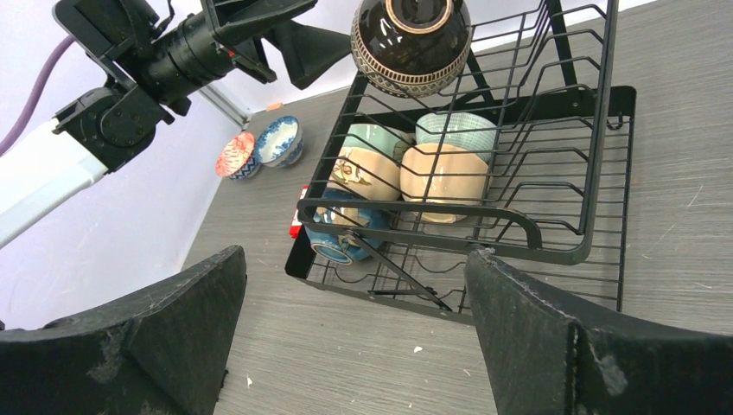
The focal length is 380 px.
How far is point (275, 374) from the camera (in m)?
0.547
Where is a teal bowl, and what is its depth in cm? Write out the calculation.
Location: (477, 140)
Edges: (417, 121), (494, 142)
Size in the image = √((494 − 417)² + (142 − 121)²) = 80 px
Physical size ≈ 9.9 cm
Depth = focal length × physical size ÷ size in the image = 380 × 9.9 ÷ 80 = 47.0 cm
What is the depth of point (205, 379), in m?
0.111
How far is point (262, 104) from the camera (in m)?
0.980
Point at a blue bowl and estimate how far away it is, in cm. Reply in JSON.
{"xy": [332, 246], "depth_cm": 47.3}
